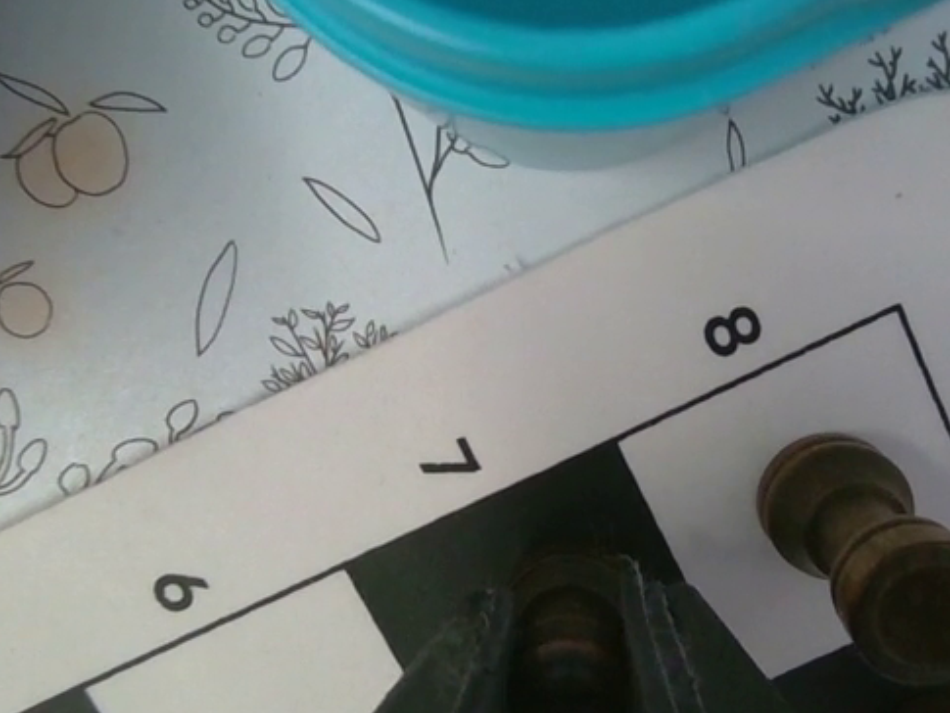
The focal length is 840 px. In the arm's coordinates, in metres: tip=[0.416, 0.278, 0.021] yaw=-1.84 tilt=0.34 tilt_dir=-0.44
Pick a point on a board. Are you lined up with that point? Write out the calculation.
Board: pixel (153, 647)
Where the gripper would land: (586, 635)
Offset right in the picture ≈ -0.054 m
Offset up in the picture ≈ -0.004 m
Picture right, in the arm's axes = (cos(yaw), sin(yaw)) = (cos(-1.84), sin(-1.84)) = (-0.266, -0.964)
Picture up, in the arm's axes = (-sin(yaw), cos(yaw)) = (0.964, -0.266)
Move = offset right · picture right + offset up · picture up = -0.054 · (-0.266, -0.964) + (-0.004) · (0.964, -0.266) = (0.011, 0.053) m
Goal = tip + move = (0.416, 0.278) + (0.011, 0.053) = (0.427, 0.331) m
Length of the move = √(0.011² + 0.053²) = 0.054 m
Lined up (within 0.02 m)? 0.054 ≥ 0.02, so no
